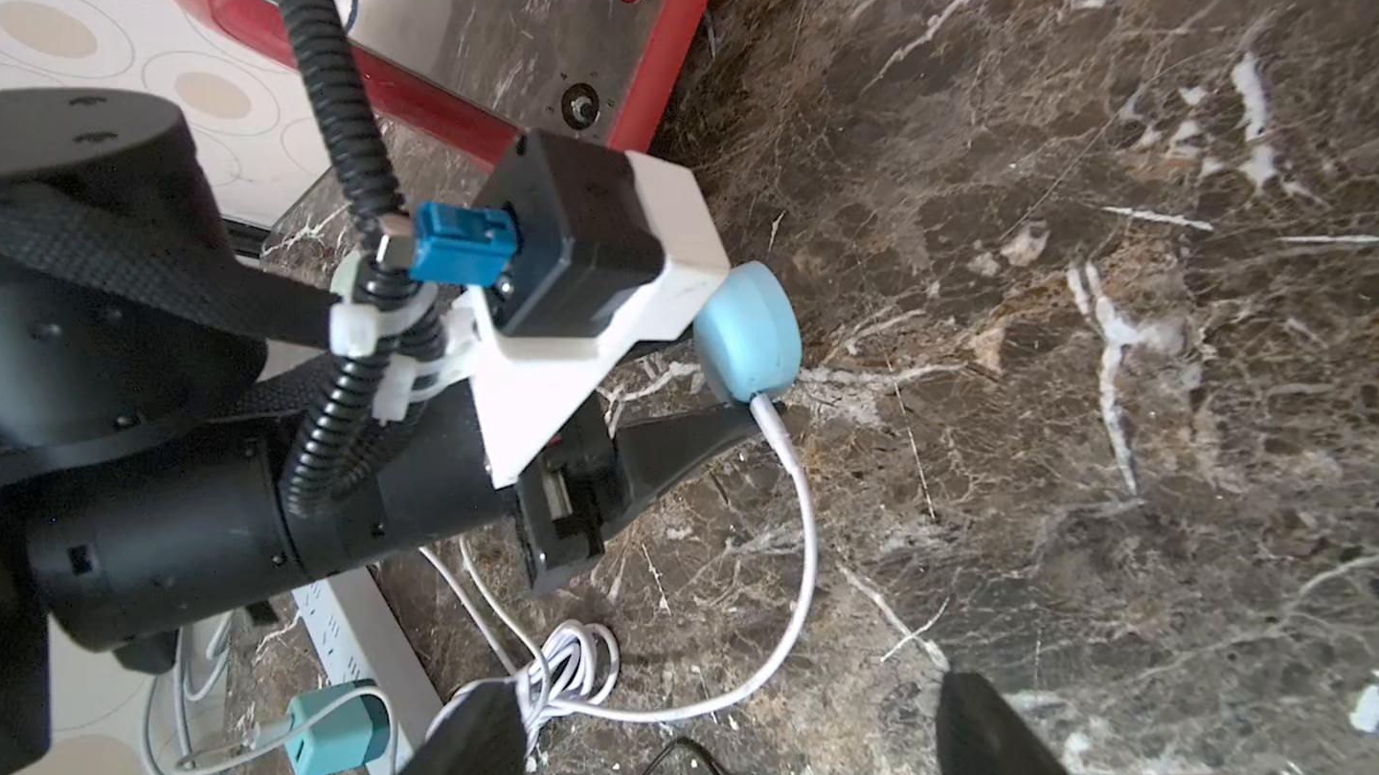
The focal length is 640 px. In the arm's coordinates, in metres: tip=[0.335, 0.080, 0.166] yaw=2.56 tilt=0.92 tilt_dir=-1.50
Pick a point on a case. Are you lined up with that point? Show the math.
Case: pixel (747, 333)
Spot straight below the gripper: (1022, 595)
Error right in the image ≈ -0.060 m
Error up in the image ≈ 0.078 m
Image right, in the arm's axes = (cos(yaw), sin(yaw)) = (cos(2.56), sin(2.56)) = (-0.836, 0.549)
Image up, in the arm's axes = (-sin(yaw), cos(yaw)) = (-0.549, -0.836)
Move = error right × image right + error up × image up = -0.060 × (-0.836, 0.549) + 0.078 × (-0.549, -0.836) = (0.007, -0.098) m
Goal = tip + move = (0.335, 0.080) + (0.007, -0.098) = (0.342, -0.018) m
Length of the move = √(0.007² + (-0.098)²) = 0.098 m
Lined up (within 0.02 m)? 0.098 ≥ 0.02, so no
